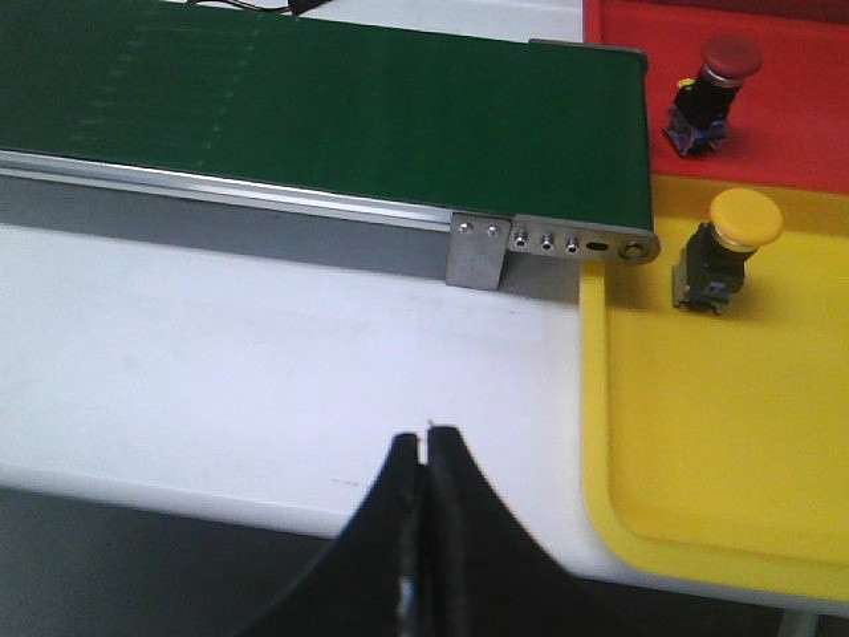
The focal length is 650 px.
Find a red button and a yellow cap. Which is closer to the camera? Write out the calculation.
Red button: at (732, 56), depth ≈ 41.8 cm
Yellow cap: at (747, 218), depth ≈ 34.6 cm
Depths: 34.6 < 41.8
Closer to the camera: yellow cap
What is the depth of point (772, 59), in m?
0.539
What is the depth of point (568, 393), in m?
0.372
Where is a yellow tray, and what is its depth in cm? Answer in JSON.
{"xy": [718, 414], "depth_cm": 36.6}
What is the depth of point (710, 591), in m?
0.302
